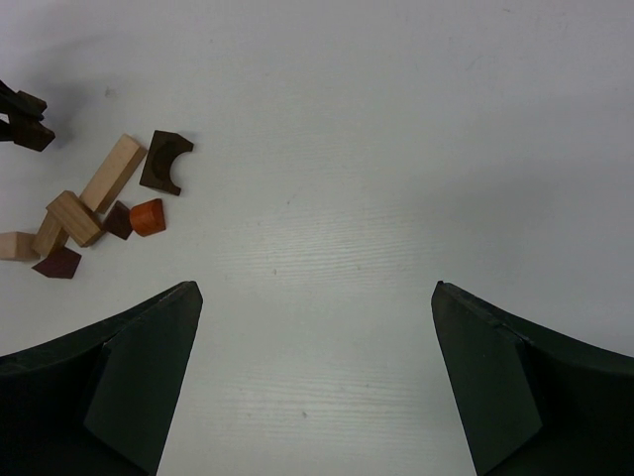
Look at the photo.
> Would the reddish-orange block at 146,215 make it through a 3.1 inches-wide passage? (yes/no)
Yes.
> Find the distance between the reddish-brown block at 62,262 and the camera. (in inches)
16.9
